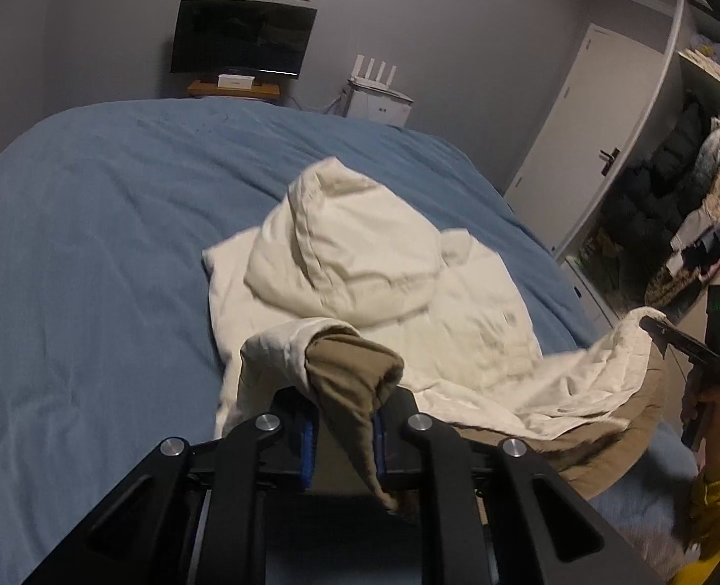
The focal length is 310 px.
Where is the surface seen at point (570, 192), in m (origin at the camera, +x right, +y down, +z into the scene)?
(1.643, -0.758, 1.908)

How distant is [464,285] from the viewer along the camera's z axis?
0.530 metres

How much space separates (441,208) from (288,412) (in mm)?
741

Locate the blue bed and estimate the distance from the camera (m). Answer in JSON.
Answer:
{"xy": [92, 239], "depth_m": 0.368}

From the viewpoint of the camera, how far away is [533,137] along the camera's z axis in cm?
218.0

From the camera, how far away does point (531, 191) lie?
2320 mm

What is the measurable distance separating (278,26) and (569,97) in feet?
7.508

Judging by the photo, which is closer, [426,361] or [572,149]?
[426,361]

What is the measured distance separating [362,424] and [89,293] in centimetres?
45.7

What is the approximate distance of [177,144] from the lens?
59.7cm

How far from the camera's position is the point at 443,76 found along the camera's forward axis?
1620 mm

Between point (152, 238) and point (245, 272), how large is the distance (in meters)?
0.194

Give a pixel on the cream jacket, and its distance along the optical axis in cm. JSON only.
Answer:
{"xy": [394, 300], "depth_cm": 40.4}

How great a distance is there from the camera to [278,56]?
1259 mm

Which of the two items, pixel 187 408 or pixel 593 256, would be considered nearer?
pixel 187 408

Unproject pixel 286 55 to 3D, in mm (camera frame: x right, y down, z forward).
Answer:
(-374, -1269, 1270)

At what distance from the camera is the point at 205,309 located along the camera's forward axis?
0.371 meters

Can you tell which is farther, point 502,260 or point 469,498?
point 502,260

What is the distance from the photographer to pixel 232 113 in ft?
2.546
